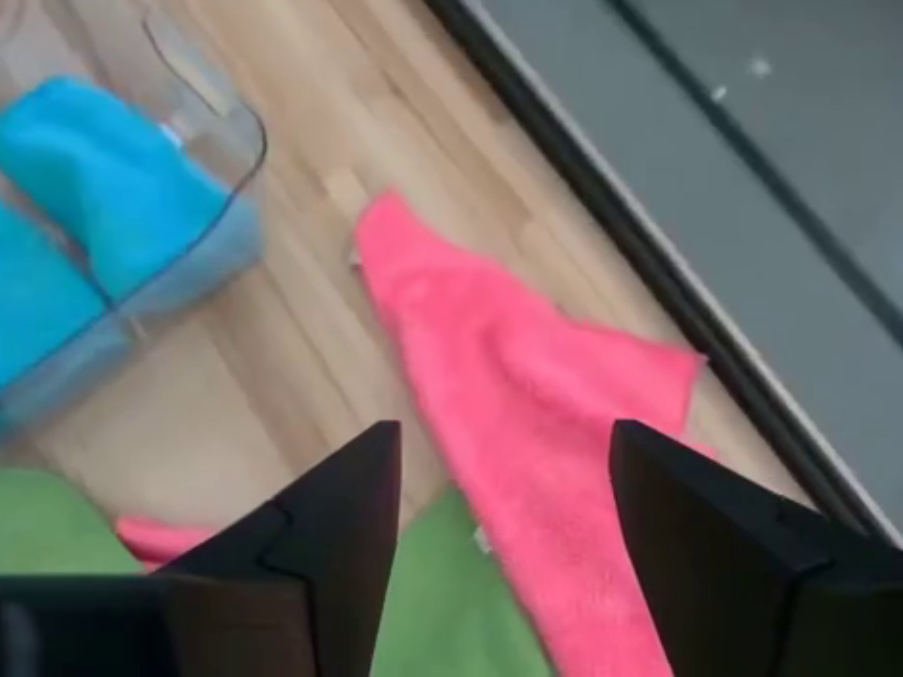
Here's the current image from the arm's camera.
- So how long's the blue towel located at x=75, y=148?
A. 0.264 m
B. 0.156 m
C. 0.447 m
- B. 0.156 m
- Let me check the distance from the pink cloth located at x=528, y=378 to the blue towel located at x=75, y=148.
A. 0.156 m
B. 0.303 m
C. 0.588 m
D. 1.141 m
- B. 0.303 m
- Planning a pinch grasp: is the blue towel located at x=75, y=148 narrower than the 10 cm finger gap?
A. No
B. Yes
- B. Yes
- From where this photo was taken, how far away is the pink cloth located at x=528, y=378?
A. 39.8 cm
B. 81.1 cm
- A. 39.8 cm
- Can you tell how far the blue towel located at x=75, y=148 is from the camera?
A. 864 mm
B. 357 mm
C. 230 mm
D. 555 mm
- B. 357 mm
